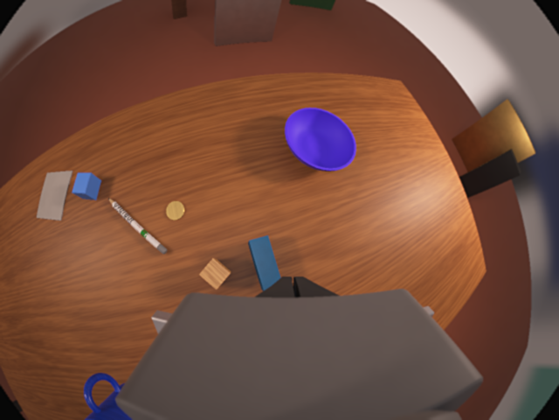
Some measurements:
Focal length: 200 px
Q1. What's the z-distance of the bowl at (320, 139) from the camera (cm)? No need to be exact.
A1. 30

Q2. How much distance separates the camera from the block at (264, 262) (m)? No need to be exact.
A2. 0.21

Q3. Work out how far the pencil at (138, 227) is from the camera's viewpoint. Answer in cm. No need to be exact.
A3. 21

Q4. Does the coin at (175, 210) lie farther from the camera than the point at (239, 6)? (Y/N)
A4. N.

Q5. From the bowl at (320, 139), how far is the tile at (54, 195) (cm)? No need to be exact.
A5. 46

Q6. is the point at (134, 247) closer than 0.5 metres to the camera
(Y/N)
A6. Y.

